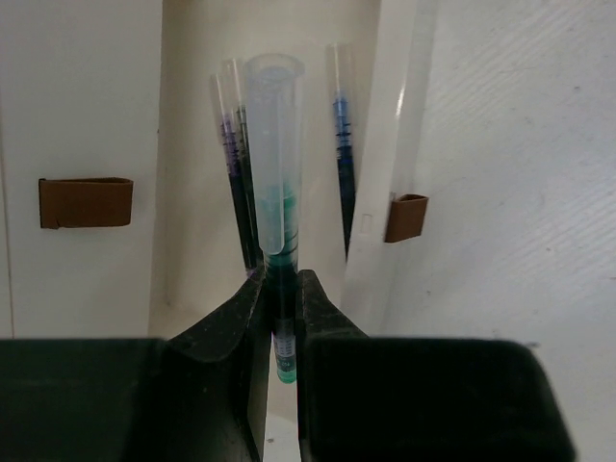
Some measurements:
[request] Need depth of the surface at (184, 168) from the camera. (in centimeters)
[reply] 27.6 cm
[request] What's the z-distance of the surface at (35, 87) from the camera? (in centimeters)
[reply] 13.4 cm
[request] camera to the surface at (340, 148) distance pls
(in centimeters)
[reply] 23.5 cm
[request] Between the surface at (211, 327) and the surface at (535, 313), which is at greater depth?
[reply] The surface at (535, 313)
[request] How far into the scene is the surface at (495, 172), counting from the camera? (in centimeters)
[reply] 20.7 cm
[request] How much distance separates the camera from the surface at (16, 296)? (in centimeters)
[reply] 14.6 cm
